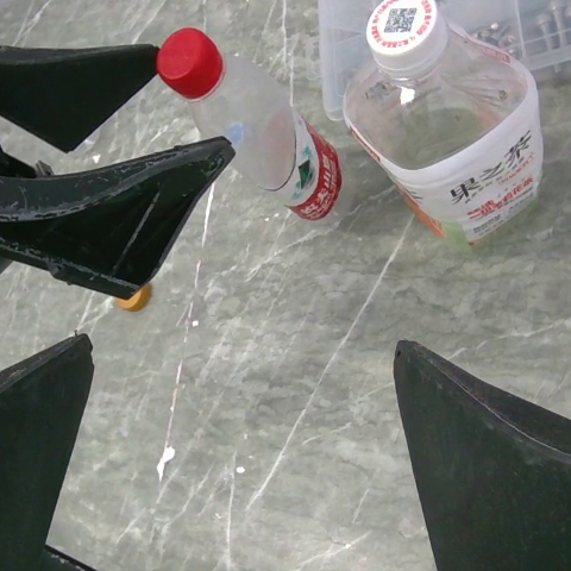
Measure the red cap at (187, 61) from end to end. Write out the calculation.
Actual span ≈ 3.4 cm
Edge pixels: (166, 40), (213, 87)
Span in pixels = √((213 − 166)² + (87 − 40)²) = 66 px
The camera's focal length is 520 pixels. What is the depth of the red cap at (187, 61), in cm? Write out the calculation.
Depth = focal length × actual span ÷ span in pixels = 520 × 3.4 ÷ 66 = 26.8 cm
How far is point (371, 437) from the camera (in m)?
0.404
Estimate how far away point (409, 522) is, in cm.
37.9
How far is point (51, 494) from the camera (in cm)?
12.2
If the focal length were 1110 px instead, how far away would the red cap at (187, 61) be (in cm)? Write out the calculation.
Depth = focal length × actual span ÷ span in pixels = 1110 × 3.4 ÷ 66 = 57.2 cm
